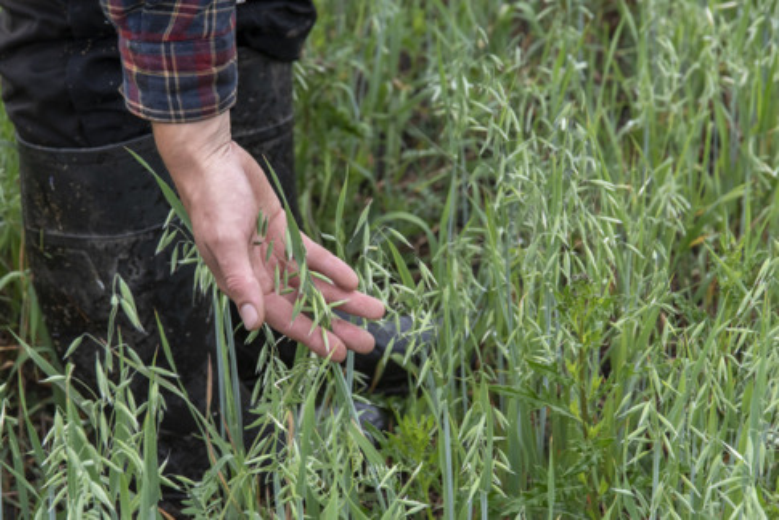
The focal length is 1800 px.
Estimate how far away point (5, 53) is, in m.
1.754
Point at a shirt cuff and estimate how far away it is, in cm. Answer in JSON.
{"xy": [180, 76], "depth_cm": 153.6}
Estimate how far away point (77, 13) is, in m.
1.678
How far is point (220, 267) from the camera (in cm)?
151.5
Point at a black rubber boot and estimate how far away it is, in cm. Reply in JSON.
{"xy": [100, 249], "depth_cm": 177.4}
